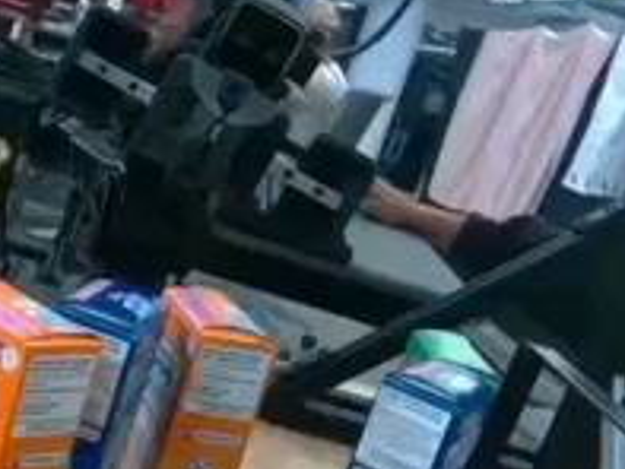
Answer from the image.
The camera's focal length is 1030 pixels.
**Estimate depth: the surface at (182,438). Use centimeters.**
49.4

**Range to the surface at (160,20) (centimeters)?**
63.1

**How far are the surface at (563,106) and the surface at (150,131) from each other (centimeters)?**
365.1

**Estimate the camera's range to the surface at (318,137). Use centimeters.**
61.7

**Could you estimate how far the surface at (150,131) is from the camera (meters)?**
0.566

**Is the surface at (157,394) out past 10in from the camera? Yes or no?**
Yes

